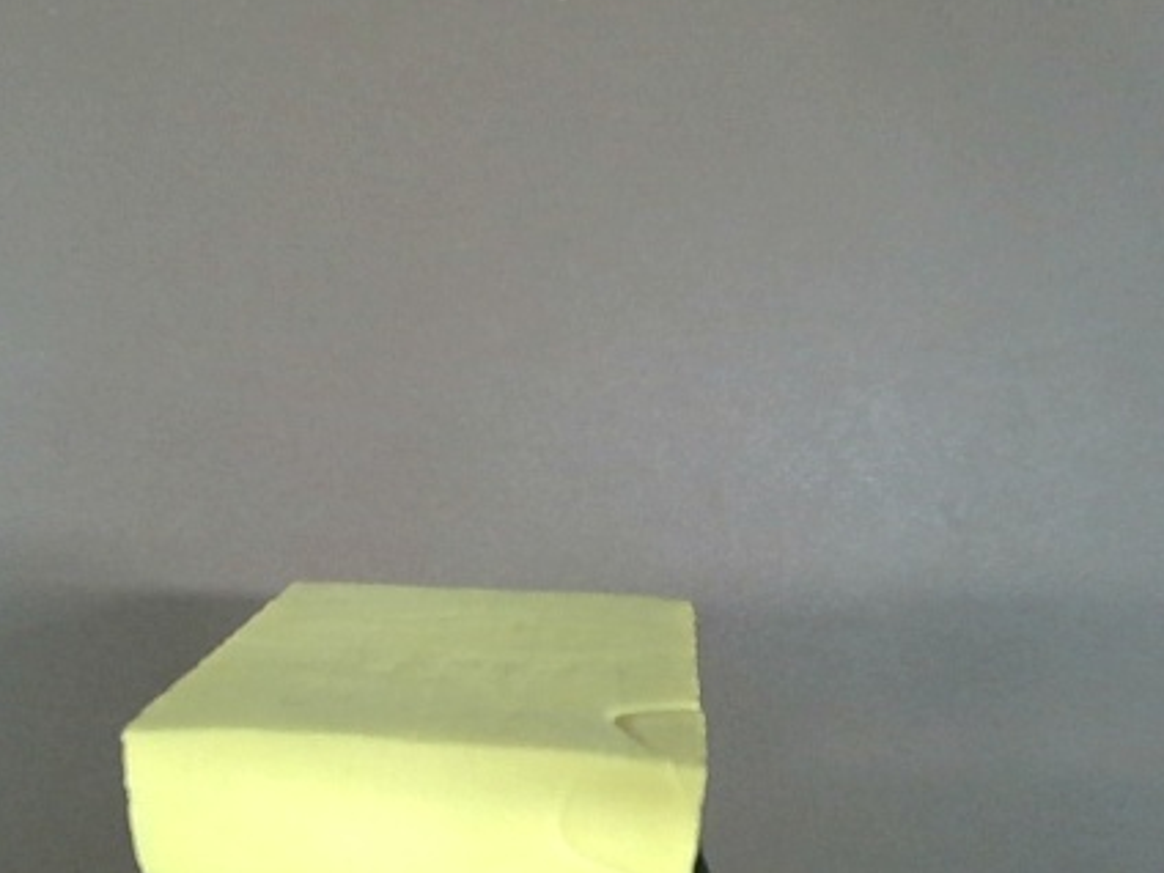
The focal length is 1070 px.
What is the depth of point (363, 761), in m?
0.11
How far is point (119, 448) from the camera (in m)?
0.26
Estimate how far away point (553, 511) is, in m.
0.28
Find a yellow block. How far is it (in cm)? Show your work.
Position in the image: (415, 800)
Edge pixels: (141, 863), (693, 863)
Size in pixels = 693 - 141 = 552 px
True size ≈ 6.1 cm
Depth = focal length × true size / size in pixels = 1070 × 6.1 / 552 = 11.8 cm
